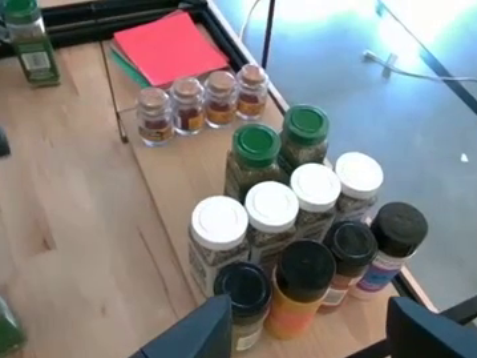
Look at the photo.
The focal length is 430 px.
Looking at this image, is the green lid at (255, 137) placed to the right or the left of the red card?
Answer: Right.
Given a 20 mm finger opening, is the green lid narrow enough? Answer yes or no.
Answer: No.
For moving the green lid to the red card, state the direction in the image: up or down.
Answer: Up.
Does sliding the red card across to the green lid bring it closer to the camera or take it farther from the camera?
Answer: Closer.
